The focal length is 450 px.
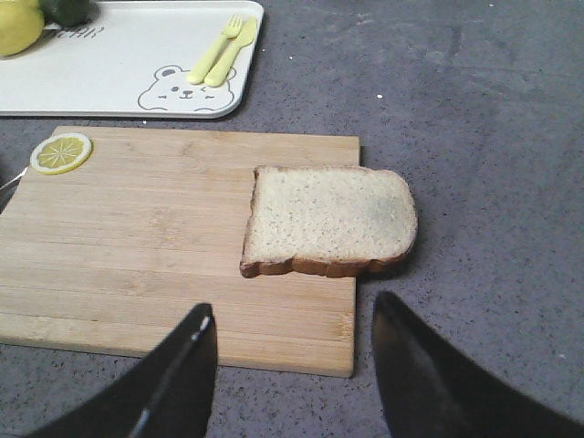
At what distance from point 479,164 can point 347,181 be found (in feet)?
0.48

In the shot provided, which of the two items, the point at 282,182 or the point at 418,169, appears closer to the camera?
the point at 282,182

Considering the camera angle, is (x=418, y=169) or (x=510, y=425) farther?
(x=418, y=169)

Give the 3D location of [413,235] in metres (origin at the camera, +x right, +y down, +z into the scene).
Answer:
(0.098, 0.022, 0.355)

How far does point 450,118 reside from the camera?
19.42 inches

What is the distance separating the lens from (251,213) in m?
0.38

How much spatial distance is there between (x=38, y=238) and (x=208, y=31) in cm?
38.6

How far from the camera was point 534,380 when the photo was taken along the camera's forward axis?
0.31 meters

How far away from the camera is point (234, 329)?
1.081 feet

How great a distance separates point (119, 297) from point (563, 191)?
397mm

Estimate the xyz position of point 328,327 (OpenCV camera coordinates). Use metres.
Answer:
(0.028, 0.086, 0.327)

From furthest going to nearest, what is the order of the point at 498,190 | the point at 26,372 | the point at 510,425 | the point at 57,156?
1. the point at 57,156
2. the point at 498,190
3. the point at 26,372
4. the point at 510,425

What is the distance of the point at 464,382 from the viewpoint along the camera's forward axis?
2.87 inches

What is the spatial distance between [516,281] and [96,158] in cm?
40.1

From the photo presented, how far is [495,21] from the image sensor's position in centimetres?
61.9

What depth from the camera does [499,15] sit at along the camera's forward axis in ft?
2.06

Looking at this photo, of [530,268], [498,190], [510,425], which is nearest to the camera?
[510,425]

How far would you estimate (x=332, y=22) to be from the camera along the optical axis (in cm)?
64.5

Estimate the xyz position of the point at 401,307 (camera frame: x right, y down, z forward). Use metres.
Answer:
(0.026, 0.023, 0.103)

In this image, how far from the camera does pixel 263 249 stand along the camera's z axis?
0.35 m

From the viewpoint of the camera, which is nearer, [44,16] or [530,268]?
[530,268]

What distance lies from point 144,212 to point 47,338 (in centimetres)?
12.8

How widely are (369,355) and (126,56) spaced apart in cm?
50.1
